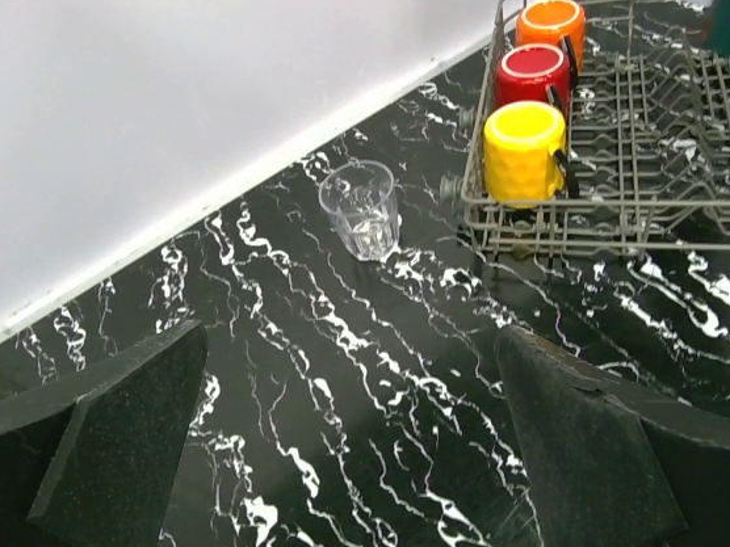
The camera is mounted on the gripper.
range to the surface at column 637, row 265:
52 cm
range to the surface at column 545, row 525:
12 cm
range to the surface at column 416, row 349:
52 cm
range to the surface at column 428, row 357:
51 cm
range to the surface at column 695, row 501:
7 cm
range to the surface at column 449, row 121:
72 cm
